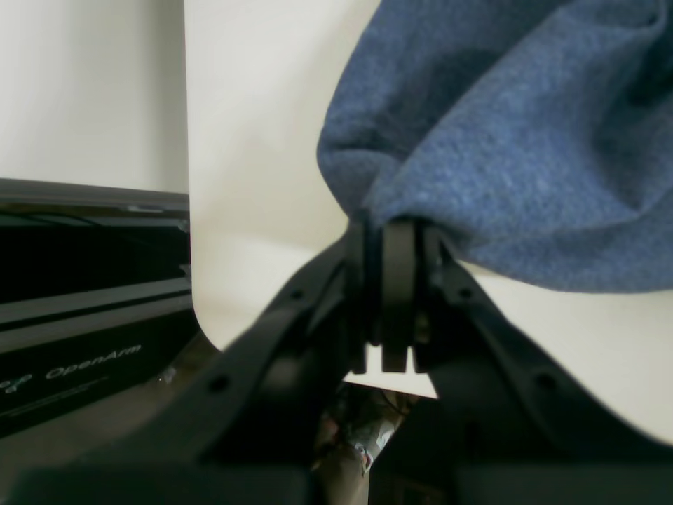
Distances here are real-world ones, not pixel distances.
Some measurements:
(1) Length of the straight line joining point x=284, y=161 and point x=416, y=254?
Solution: 213 millimeters
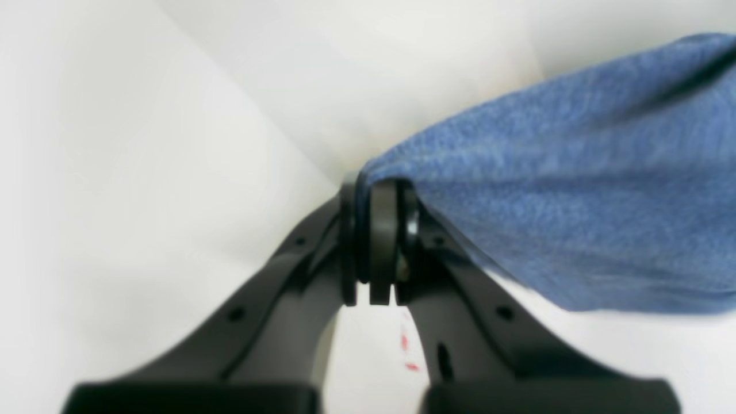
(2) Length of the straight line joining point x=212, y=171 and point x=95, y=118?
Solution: 161 millimeters
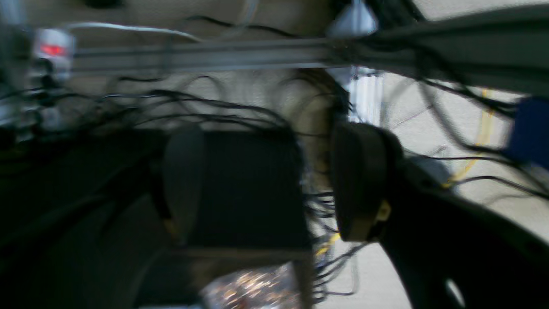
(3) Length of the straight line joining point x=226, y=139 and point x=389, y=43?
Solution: 389 millimeters
